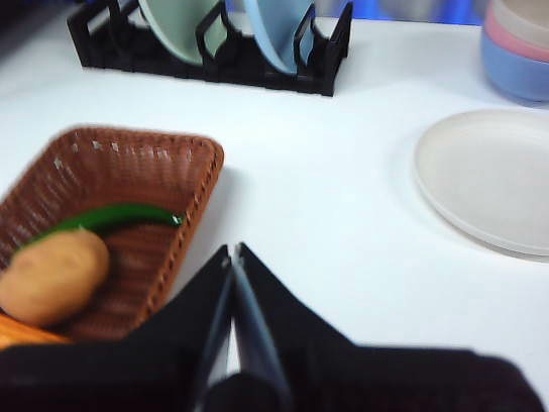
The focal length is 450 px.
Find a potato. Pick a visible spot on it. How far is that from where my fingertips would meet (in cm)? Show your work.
Where the fingertips would meet: at (237, 277), depth ≈ 12.3 cm
Potato: at (51, 278), depth ≈ 34.6 cm
Ahead = object depth - fingertip depth = 34.6 - 12.3 = 22.3 cm
Right of the fingertips ≈ -13.9 cm
Down from the fingertips ≈ 5.4 cm
Distance = sqrt(ahead^2 + right^2 + down^2) = sqrt(22.3^2 + (-13.9)^2 + 5.4^2) = 26.8 cm
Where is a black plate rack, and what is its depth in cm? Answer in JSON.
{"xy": [121, 45], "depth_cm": 68.7}
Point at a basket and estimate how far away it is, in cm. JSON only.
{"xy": [92, 167], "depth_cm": 49.6}
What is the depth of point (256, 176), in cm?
50.9
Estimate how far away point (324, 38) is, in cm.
65.7
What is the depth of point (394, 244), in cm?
42.6
